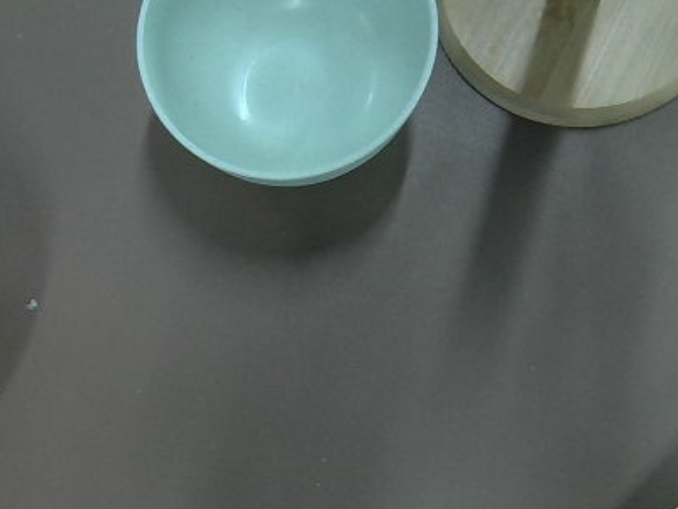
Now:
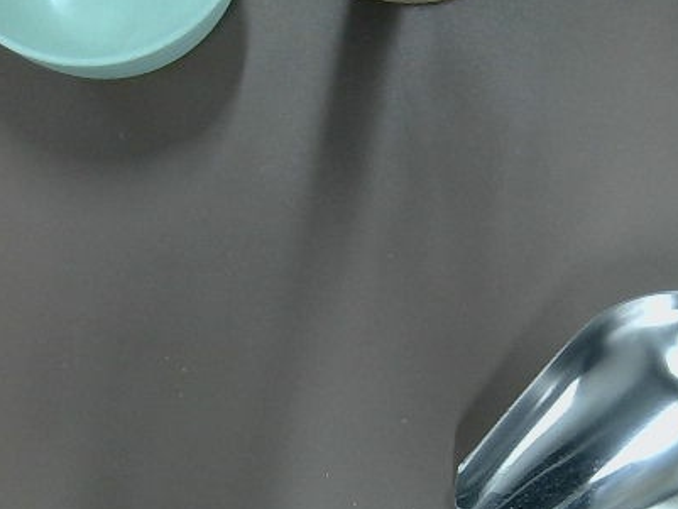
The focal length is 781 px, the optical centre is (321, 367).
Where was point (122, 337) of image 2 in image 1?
[268, 423]
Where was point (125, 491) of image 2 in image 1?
out of view
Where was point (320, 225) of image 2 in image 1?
[466, 333]
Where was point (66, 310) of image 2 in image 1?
[218, 393]
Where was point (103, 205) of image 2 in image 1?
[262, 298]
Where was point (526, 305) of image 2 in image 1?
[666, 428]
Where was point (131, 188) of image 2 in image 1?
[288, 284]
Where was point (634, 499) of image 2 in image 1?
out of view
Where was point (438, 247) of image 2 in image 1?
[581, 364]
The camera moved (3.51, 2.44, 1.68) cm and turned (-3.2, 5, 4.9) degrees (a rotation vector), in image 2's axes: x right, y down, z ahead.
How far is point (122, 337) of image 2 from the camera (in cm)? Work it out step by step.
Same point in image 1: (268, 423)
Lens distortion: small
With the camera's turn undone = (268, 423) rotated by (3.2, -5, -4.9) degrees = (202, 387)
Shift in x = 202 − 122 = 80 px
Pixels from centre = 202 − 321 = -119 px
Depth = (focal length × move right − pixels from centre × move ahead) ÷ shift = (781 × 3.51 − (-119) × 1.68) ÷ 80 = (2741.31 − (-199.92)) ÷ 80 = 2941.23 ÷ 80 = 36.8 cm
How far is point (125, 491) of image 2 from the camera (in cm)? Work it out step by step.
Same point in image 1: out of view, so can't triangulate
Depth by eye ≈ 36.5 cm
